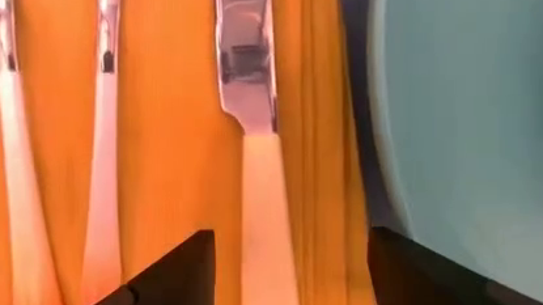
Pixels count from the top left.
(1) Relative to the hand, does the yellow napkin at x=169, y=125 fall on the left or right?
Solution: left
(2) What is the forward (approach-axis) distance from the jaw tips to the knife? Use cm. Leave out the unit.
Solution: 2.1
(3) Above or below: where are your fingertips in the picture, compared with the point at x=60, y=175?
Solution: below
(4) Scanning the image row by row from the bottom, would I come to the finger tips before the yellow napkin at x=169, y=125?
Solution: yes
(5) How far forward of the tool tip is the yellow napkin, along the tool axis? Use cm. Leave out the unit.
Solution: 2.2
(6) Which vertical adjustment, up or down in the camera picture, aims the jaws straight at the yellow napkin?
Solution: up
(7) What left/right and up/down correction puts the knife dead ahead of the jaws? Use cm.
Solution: 0.9 left, 2.6 up
